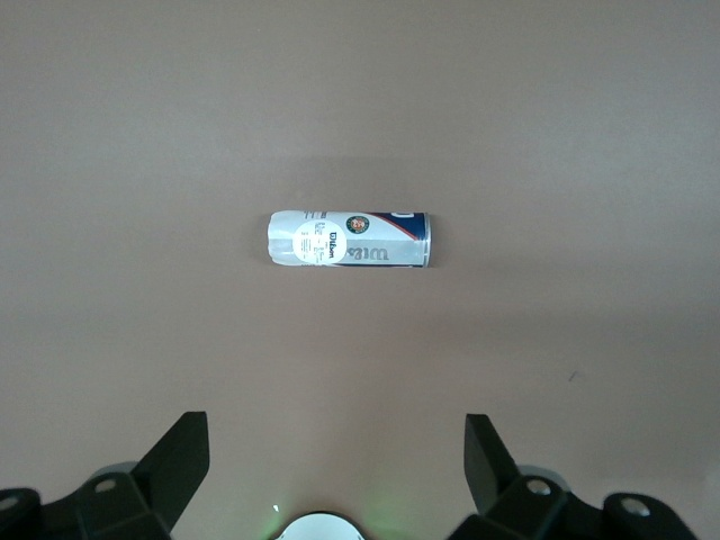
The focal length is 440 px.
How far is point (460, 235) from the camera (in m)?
0.63
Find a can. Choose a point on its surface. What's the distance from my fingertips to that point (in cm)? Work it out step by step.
Where the fingertips would meet: at (336, 439), depth ≈ 16.4 cm
Can: at (304, 239), depth ≈ 56.7 cm
Forward = object depth - fingertip depth = 56.7 - 16.4 = 40.3 cm
Right of the fingertips ≈ -6.6 cm
Down from the fingertips ≈ -10.9 cm
Distance = √(forward² + right² + down²) = √(40.3² + (-6.6)² + (-10.9)²) = 42.3 cm
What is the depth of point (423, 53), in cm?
58.7
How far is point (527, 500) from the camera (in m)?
0.10
